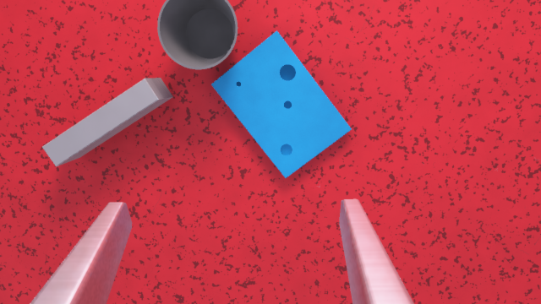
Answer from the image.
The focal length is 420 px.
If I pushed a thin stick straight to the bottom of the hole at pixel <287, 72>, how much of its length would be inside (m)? 0.009 m
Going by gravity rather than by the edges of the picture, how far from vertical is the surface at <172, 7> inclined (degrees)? 9°
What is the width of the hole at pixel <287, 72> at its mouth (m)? 0.016 m
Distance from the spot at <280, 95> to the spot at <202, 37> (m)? 0.095 m
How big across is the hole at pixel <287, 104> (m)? 0.008 m
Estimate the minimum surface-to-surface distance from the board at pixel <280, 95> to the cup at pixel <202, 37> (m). 0.012 m
